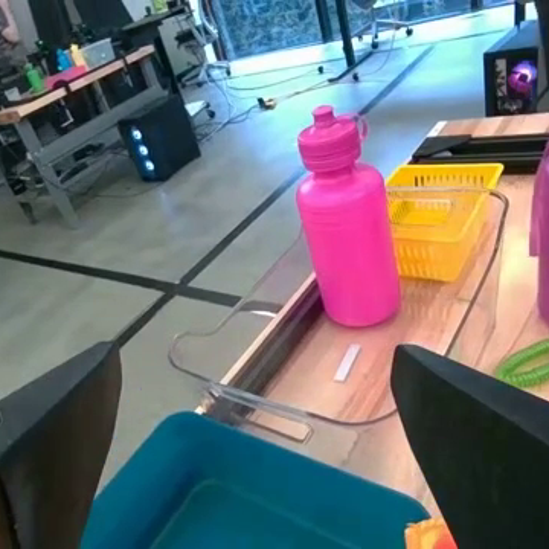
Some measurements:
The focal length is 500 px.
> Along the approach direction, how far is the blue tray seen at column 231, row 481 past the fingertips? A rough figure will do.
Approximately 7 in.
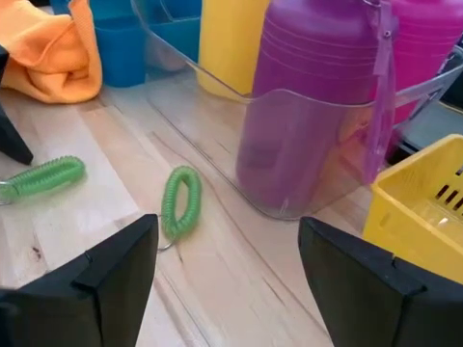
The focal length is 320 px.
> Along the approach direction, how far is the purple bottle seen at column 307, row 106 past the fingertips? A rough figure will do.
Approximately 3 in.
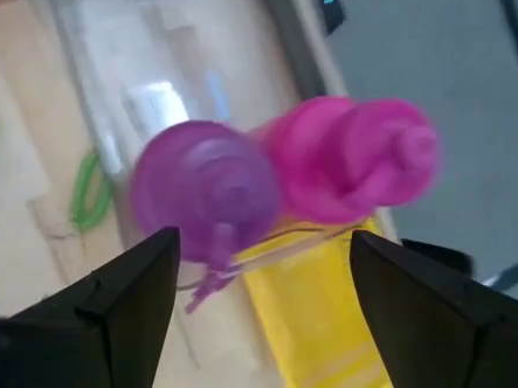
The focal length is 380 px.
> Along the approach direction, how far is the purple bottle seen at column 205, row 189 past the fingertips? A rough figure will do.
Approximately 2 in.
